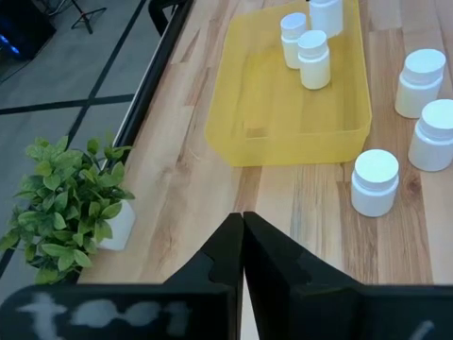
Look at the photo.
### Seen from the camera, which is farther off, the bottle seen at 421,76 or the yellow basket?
Between the bottle seen at 421,76 and the yellow basket, the one lying at greater depth is the yellow basket.

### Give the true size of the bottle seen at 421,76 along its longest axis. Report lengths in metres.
Measured along its longest side, the bottle seen at 421,76 is about 0.076 metres.

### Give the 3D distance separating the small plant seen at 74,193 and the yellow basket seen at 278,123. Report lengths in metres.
The direct distance between the small plant seen at 74,193 and the yellow basket seen at 278,123 works out to 0.274 metres.

